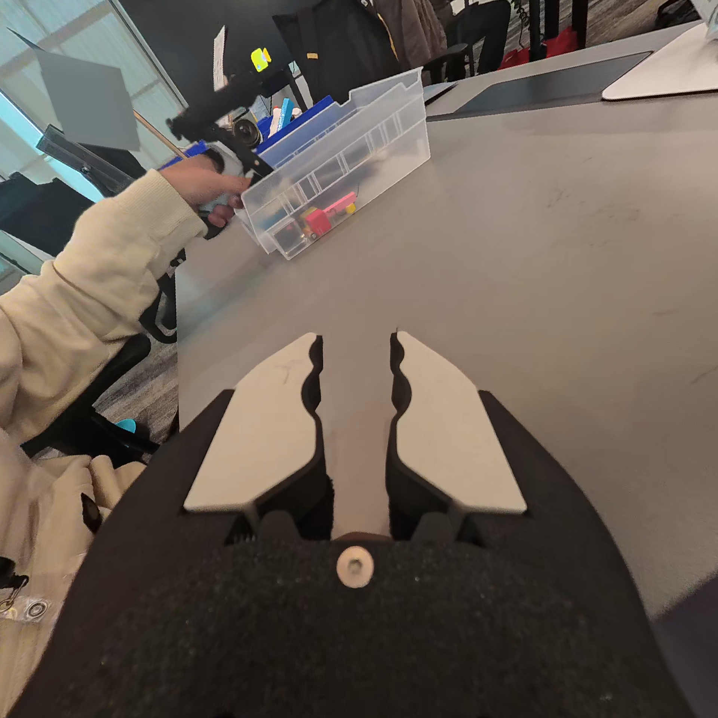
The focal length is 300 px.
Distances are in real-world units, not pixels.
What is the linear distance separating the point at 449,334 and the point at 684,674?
176 millimetres

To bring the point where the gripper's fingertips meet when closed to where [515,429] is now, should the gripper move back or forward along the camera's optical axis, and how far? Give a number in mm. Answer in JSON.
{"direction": "back", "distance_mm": 64}

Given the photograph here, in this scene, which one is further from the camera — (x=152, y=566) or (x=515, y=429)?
(x=515, y=429)

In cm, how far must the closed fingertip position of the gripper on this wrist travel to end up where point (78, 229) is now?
41.5

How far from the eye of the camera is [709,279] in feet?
0.544

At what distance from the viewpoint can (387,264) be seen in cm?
31.6

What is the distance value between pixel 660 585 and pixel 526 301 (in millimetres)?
159

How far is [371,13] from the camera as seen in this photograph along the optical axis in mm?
1273

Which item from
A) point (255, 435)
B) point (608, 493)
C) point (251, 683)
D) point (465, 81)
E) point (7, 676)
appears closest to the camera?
point (251, 683)

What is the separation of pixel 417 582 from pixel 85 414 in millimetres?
528

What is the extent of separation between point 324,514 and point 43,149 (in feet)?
6.903

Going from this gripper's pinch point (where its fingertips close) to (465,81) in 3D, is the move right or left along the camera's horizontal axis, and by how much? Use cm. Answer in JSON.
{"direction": "right", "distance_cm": 22.4}

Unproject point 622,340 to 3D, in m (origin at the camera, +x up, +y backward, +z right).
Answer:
(0.010, -0.165, 0.145)

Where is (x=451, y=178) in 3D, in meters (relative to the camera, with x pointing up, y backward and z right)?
(0.226, -0.378, 0.117)

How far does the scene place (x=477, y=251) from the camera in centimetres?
26.8

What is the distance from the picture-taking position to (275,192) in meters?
0.379

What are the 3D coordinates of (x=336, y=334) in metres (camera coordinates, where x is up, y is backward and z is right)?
(0.023, -0.279, -0.021)

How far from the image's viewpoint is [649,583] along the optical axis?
0.108m

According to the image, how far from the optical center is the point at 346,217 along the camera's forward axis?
1.452 feet

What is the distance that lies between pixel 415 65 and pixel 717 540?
9.816ft

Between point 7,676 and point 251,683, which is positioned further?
point 7,676

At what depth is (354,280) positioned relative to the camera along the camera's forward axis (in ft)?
1.067

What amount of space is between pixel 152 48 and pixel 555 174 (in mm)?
3957

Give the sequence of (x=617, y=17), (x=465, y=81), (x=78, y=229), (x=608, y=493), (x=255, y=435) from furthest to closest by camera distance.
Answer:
1. (x=617, y=17)
2. (x=465, y=81)
3. (x=78, y=229)
4. (x=608, y=493)
5. (x=255, y=435)

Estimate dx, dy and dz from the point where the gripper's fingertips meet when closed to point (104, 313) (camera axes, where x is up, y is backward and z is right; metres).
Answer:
(0.048, -0.239, -0.323)

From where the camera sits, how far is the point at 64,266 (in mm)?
348
